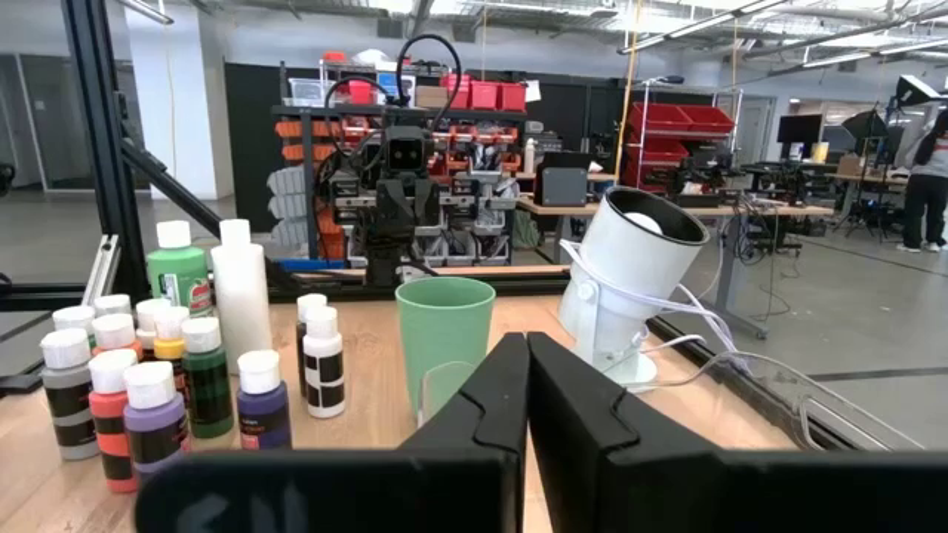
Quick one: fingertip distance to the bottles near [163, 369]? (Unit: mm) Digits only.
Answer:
308
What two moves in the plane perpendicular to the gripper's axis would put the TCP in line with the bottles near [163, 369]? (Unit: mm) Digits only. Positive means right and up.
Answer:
(-220, -118)
